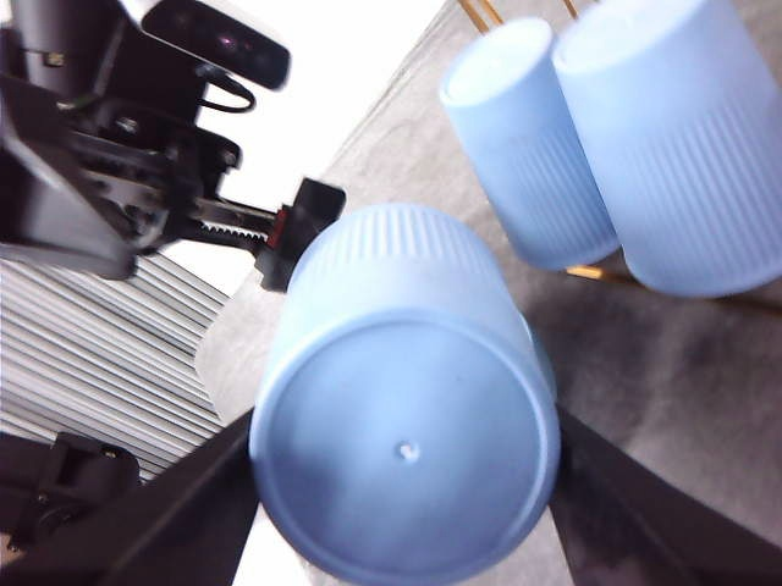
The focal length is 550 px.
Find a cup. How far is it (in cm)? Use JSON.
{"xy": [406, 432], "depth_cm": 9.6}
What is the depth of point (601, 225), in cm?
27.3
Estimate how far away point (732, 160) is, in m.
0.191
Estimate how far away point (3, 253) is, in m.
0.199
